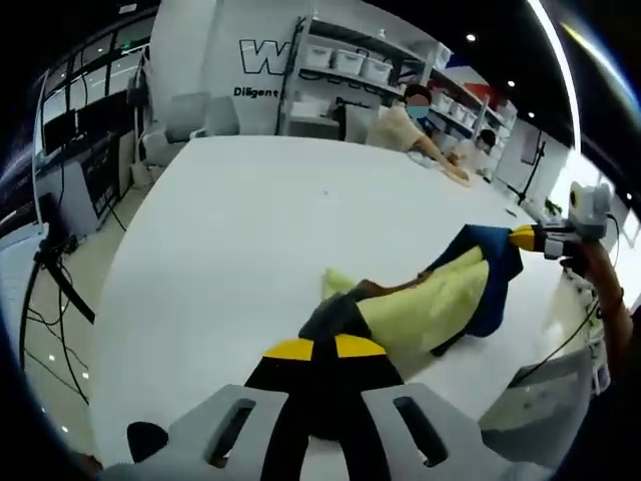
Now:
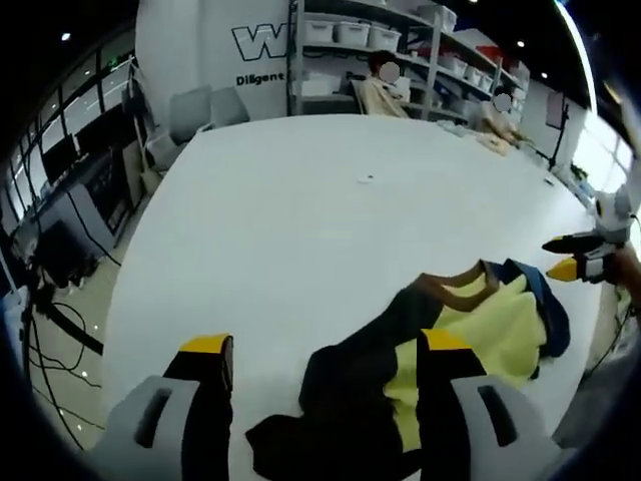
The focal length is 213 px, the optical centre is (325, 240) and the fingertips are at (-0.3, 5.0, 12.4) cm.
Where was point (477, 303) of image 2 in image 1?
[395, 291]
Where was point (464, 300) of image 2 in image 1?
[385, 287]
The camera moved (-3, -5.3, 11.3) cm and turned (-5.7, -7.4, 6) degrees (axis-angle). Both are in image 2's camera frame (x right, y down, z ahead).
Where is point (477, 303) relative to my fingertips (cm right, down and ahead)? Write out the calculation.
In image 1: (395, 291)
Lens distortion: too large to triangulate
Depth by eye: about 19.4 cm
Right of the camera: about 17.7 cm
Down from the camera: about 7.3 cm
From the fingertips = (right, down, depth) - fingertips = (17.7, 7.3, 19.4) - (-0.3, 5.0, 12.4) = (18.0, 2.3, 7.0) cm
Between the fingers? no
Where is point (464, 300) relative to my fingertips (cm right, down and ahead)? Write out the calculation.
In image 1: (385, 287)
Lens distortion: too large to triangulate
Depth by eye: about 19.9 cm
Right of the camera: about 15.9 cm
Down from the camera: about 6.8 cm
From the fingertips = (right, down, depth) - fingertips = (15.9, 6.8, 19.9) - (-0.3, 5.0, 12.4) = (16.2, 1.8, 7.5) cm
Between the fingers? no
